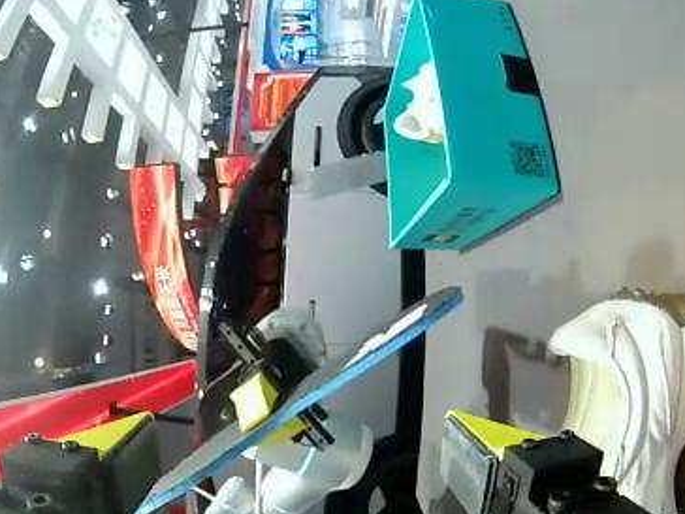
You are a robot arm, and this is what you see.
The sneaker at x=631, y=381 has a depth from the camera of 0.2 m.
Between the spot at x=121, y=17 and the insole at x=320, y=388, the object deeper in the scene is the spot at x=121, y=17.
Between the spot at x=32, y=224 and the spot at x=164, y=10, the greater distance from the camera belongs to the spot at x=164, y=10.
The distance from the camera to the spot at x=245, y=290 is 2.8 m.
